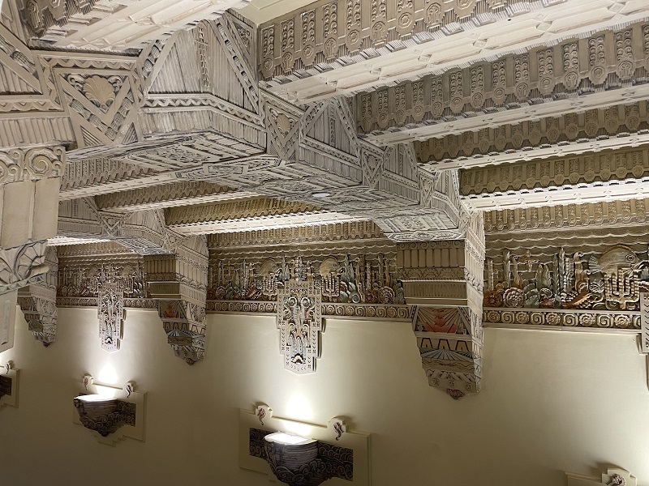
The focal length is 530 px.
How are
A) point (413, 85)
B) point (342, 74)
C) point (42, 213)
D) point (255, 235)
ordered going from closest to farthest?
1. point (42, 213)
2. point (342, 74)
3. point (413, 85)
4. point (255, 235)

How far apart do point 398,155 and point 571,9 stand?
54.8 inches

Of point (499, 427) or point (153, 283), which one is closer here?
point (499, 427)

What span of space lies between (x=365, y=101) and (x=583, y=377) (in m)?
2.43

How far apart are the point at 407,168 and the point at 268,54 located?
47.4 inches

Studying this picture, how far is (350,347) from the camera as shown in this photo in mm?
4480

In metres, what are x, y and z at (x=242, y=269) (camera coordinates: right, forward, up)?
(-0.83, 5.27, -0.26)

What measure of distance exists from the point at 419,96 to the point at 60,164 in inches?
55.3

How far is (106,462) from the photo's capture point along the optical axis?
20.5 feet

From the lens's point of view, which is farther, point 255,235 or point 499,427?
point 255,235

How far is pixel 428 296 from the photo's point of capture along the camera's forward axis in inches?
143

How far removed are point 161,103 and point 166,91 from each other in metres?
0.04

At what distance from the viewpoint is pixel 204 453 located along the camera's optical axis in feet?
17.5

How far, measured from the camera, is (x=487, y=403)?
3.79 metres

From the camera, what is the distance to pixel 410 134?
2.30 meters

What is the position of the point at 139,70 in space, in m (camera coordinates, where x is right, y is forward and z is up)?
(-0.49, 1.40, 0.46)

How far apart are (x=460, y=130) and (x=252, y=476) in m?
4.04

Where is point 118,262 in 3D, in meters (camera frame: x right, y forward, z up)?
(-2.48, 6.32, -0.23)

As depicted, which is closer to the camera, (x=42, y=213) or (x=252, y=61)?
(x=42, y=213)

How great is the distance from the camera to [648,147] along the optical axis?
8.87 feet

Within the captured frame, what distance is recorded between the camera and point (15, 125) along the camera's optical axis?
1159mm

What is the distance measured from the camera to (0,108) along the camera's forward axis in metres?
1.13

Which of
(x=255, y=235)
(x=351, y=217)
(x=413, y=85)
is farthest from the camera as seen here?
(x=255, y=235)
